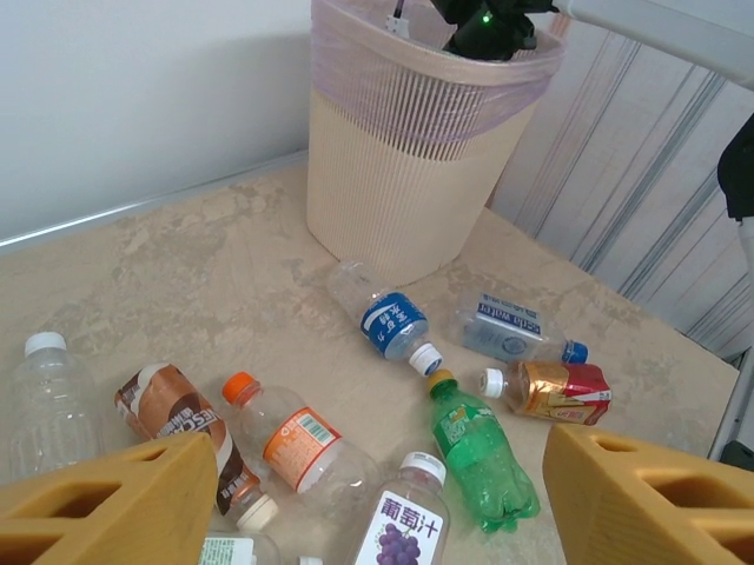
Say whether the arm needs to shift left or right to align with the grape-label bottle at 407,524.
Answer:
right
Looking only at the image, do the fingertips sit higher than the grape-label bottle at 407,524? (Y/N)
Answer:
Y
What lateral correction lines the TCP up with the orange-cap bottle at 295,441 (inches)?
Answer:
left 2.6 in
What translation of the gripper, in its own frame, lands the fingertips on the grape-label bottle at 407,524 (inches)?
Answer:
right 1.0 in; down 10.2 in; forward 6.6 in
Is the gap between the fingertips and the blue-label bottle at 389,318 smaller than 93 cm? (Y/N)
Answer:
Y
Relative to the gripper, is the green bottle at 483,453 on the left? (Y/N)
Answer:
N
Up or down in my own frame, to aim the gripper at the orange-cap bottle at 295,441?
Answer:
down
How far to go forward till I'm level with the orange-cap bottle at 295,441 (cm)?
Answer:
roughly 20.7 cm
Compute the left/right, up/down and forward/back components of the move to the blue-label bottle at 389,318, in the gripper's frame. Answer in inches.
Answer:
right 0.6 in; down 7.1 in; forward 13.9 in
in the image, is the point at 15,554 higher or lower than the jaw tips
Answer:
lower
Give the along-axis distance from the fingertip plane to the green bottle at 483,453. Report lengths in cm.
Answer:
roughly 22.7 cm
